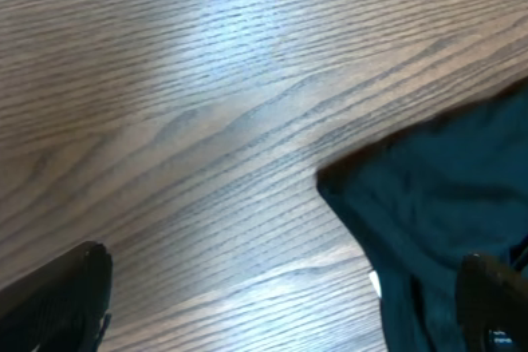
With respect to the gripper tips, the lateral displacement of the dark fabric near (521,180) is 16.9 centimetres to the right.
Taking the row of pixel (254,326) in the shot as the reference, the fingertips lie above it.
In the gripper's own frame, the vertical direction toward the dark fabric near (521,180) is down.
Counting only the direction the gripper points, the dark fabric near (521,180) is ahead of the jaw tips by 18.7 centimetres.
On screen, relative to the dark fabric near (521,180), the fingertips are lower.
